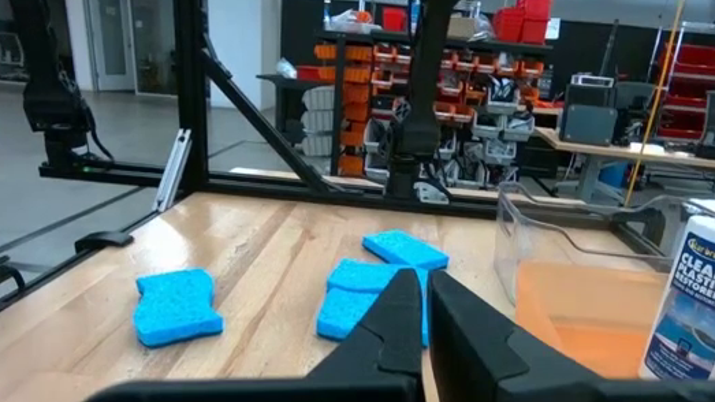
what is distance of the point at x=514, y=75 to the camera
I'd estimate 201.9 cm.
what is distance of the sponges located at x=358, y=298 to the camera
I'd estimate 43.6 cm.
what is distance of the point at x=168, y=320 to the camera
I'd estimate 37.9 cm.
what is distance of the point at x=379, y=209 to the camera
I'd estimate 77.8 cm.
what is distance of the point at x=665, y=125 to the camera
I'd estimate 284.4 cm.
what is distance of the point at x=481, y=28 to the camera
I'd estimate 204.9 cm.
